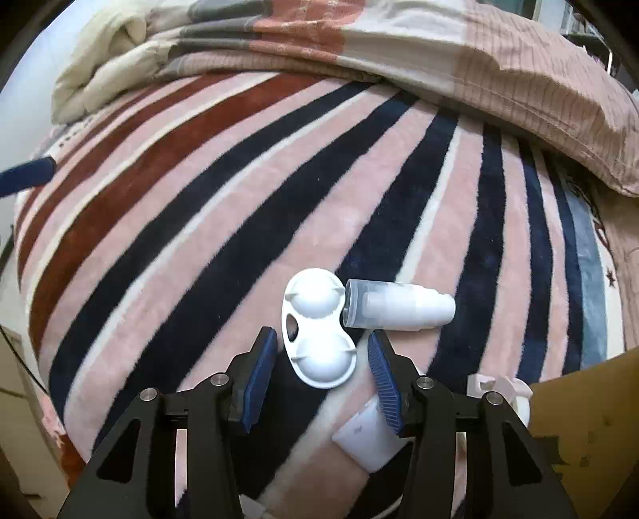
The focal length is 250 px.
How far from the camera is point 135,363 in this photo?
107mm

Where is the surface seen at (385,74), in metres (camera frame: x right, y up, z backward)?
(0.093, 0.271, -0.248)

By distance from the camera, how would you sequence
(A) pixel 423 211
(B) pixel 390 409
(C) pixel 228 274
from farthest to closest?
(A) pixel 423 211
(C) pixel 228 274
(B) pixel 390 409

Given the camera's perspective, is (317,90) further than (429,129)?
Yes

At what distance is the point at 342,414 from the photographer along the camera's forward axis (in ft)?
0.34

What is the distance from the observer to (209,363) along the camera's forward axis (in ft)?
0.37

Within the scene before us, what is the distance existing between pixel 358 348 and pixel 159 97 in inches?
18.23

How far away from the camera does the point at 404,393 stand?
72 mm

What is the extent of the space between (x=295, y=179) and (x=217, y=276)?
0.09m

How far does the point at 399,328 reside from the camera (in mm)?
117

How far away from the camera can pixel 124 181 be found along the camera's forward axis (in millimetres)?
173

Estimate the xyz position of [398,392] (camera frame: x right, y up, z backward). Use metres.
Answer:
(0.027, -0.041, -0.073)

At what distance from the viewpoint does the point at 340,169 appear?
0.18 metres

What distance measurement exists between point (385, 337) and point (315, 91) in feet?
1.01

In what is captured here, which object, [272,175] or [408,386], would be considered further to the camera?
[272,175]

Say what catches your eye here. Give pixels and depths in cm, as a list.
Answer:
- white double-cup plastic case (318, 335): 11.4 cm
- white adapter (365, 437): 9.1 cm
- white pump bottle (399, 305): 11.6 cm
- striped blanket (199, 223): 15.1 cm

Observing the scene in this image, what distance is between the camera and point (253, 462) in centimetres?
9.0

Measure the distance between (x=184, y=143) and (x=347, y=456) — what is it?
0.930 ft
